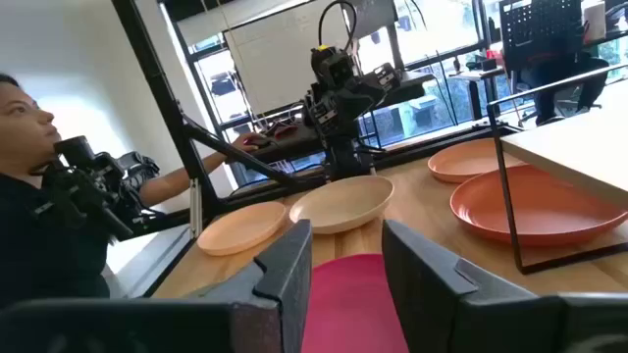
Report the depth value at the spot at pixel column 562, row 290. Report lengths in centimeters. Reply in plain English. Maybe 30 cm.
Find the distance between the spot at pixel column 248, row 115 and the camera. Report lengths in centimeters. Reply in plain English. It's about 347 cm away.
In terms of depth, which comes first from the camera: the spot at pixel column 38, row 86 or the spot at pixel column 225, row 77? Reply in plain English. Looks like the spot at pixel column 38, row 86.
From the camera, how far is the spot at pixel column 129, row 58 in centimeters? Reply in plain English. Somewhere near 238 cm.
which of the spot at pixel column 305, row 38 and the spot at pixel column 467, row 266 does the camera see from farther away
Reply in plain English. It's the spot at pixel column 305, row 38.
